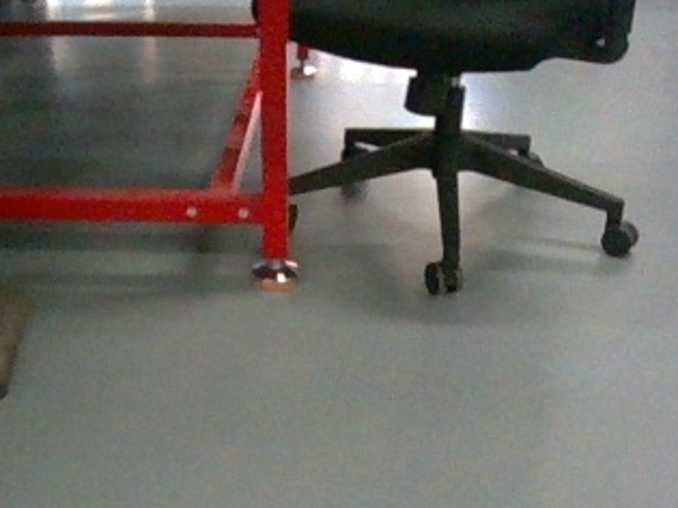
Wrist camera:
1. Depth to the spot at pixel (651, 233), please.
~1.67 m
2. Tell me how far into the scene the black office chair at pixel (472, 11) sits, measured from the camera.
~1.26 m
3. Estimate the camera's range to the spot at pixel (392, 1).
~1.32 m
